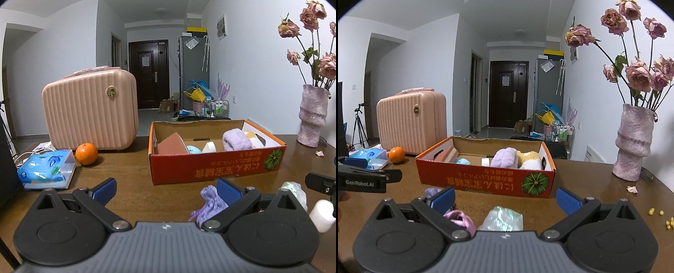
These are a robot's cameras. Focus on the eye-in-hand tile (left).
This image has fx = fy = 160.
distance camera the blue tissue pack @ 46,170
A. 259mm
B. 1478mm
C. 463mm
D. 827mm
A

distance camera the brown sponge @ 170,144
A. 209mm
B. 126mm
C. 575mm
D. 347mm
D

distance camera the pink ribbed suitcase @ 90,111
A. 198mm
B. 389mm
B

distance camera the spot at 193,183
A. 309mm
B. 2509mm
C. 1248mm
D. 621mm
A

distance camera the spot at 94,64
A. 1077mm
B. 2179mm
B

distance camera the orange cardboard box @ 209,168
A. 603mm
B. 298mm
B

